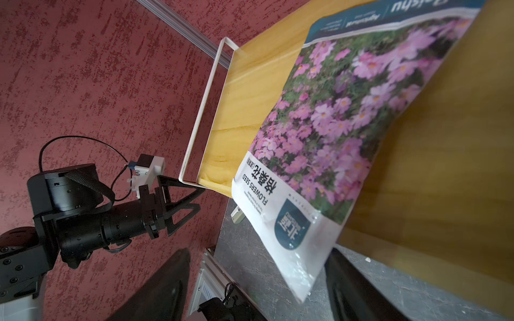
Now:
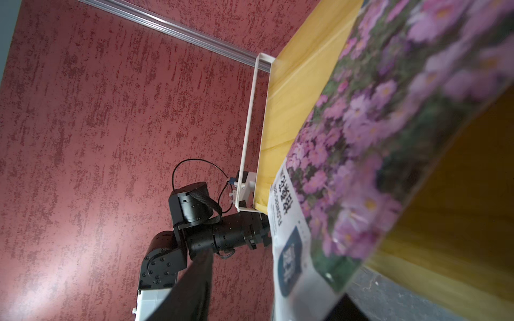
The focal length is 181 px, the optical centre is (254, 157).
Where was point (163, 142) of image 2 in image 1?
[78, 105]
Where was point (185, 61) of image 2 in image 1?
[124, 17]
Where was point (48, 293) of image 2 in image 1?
out of view
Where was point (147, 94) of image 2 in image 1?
[61, 39]
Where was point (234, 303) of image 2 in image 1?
hidden
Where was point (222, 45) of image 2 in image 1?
[173, 16]
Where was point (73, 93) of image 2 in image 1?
out of view
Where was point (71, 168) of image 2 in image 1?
out of view
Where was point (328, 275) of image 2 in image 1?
moved
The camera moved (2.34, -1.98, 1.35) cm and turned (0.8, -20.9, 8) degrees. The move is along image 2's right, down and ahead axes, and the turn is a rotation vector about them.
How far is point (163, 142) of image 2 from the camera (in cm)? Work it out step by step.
In image 1: (78, 105)
Lens distortion: small
Corrected for the turn = (78, 105) rotated by (-0.8, 20.9, -8) degrees = (172, 134)
Shift in x = 172 - 163 = 9 px, too small to triangulate
Depth ≈ 61.0 cm
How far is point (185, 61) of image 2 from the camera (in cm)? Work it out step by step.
In image 1: (124, 17)
Lens distortion: small, but non-square pixels can throw off triangulation
Depth ≈ 63.0 cm
